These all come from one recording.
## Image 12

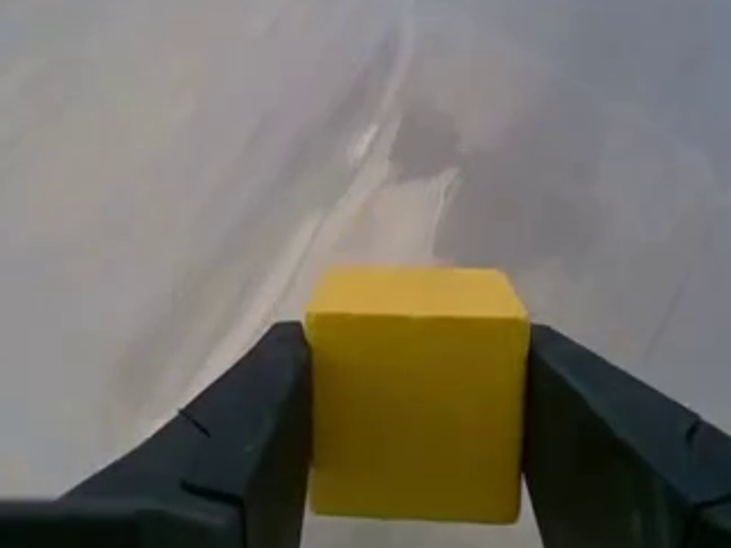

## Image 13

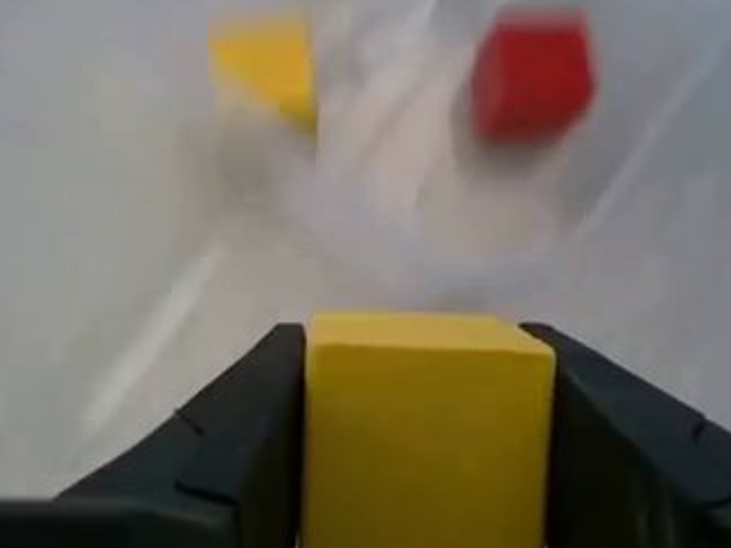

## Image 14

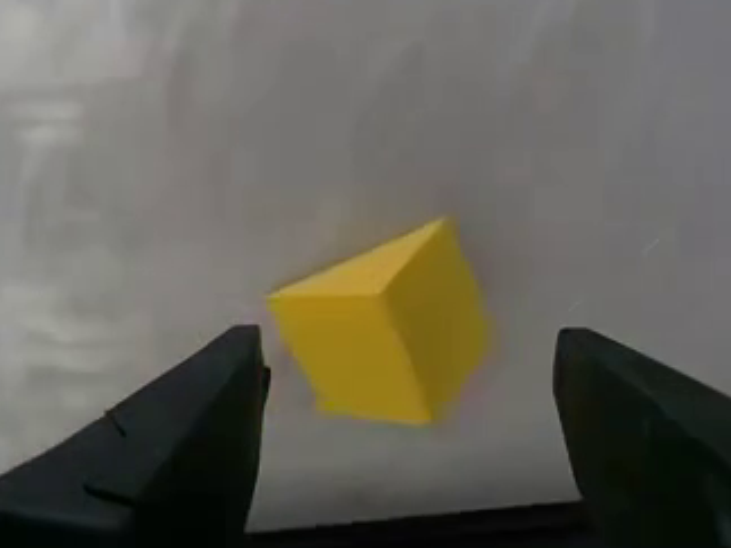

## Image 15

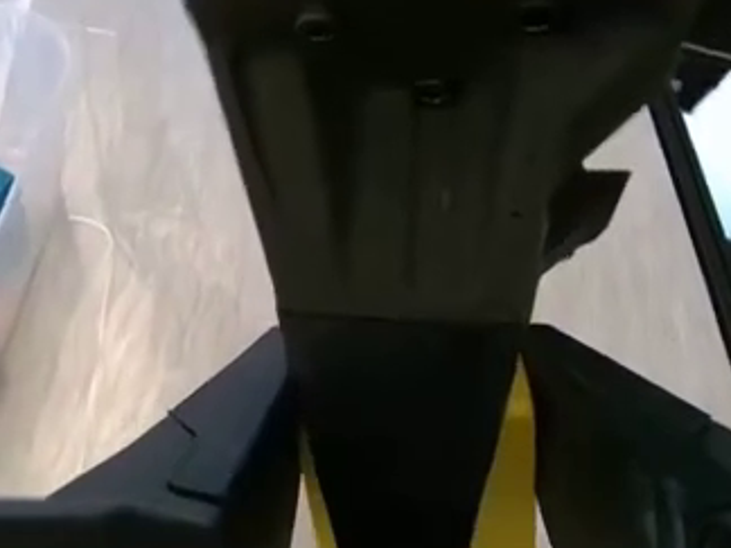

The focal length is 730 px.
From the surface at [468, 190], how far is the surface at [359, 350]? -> 2.2 centimeters.
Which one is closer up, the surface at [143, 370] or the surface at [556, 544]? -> The surface at [556, 544].
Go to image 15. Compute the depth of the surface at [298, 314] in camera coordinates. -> 8.2 centimeters.
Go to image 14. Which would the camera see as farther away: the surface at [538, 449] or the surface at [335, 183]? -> The surface at [538, 449].
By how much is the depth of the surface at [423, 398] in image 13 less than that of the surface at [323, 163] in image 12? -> 14.4 centimeters.
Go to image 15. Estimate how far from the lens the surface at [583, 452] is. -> 8.2 centimeters.
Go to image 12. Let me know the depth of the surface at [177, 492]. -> 6.1 centimeters.
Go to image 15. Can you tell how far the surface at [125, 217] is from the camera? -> 32.1 centimeters.
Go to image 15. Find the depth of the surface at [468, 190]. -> 7.4 centimeters.
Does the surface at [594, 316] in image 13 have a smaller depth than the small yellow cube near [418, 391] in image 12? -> Nope.
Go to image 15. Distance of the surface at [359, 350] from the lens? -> 8.2 centimeters.
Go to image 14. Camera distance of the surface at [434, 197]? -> 14.9 centimeters.
